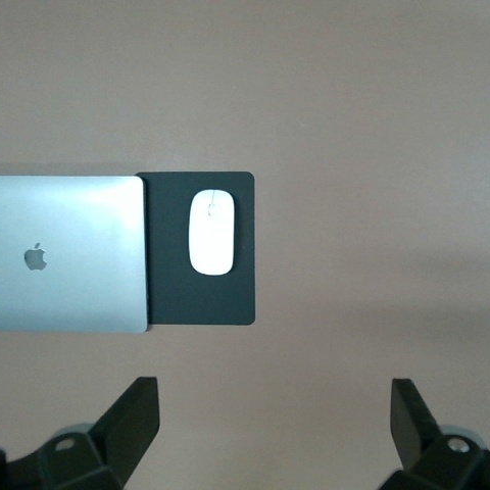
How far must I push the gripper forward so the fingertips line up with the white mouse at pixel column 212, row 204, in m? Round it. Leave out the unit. 0.36
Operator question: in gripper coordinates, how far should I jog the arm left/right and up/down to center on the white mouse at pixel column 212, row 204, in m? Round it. left: 0.10, then up: 0.09
